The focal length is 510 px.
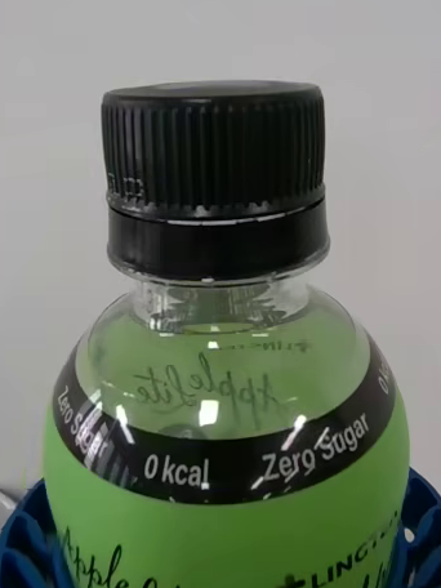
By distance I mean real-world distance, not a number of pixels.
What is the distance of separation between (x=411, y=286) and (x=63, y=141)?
0.581 ft

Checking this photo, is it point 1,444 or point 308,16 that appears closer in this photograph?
point 308,16

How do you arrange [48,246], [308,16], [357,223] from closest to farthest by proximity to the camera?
1. [308,16]
2. [357,223]
3. [48,246]

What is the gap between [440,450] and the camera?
0.279 metres

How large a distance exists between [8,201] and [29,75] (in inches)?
2.45

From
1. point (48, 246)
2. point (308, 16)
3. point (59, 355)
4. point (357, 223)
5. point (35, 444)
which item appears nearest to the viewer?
point (308, 16)

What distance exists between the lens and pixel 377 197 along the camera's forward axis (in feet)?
0.730

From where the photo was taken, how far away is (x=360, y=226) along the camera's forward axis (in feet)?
0.753

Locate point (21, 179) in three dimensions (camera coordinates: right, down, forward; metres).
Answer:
(-0.097, -0.056, 0.248)

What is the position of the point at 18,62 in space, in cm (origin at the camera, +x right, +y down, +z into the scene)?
(-9.0, -10.4, 22.5)

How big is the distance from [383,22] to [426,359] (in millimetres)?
157

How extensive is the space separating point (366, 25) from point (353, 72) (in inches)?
0.72

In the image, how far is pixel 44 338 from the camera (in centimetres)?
28.7

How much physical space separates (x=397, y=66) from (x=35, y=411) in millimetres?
274

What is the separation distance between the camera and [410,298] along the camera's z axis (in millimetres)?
241

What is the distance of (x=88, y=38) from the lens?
217 mm

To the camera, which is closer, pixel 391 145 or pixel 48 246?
pixel 391 145

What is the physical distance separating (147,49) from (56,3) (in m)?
0.044

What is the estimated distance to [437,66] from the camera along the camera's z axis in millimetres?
200

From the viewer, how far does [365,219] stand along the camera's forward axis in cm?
22.8

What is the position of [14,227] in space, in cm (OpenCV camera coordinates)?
(-10.5, -3.4, 25.9)

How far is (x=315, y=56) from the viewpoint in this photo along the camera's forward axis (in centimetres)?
20.7

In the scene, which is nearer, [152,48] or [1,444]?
[152,48]
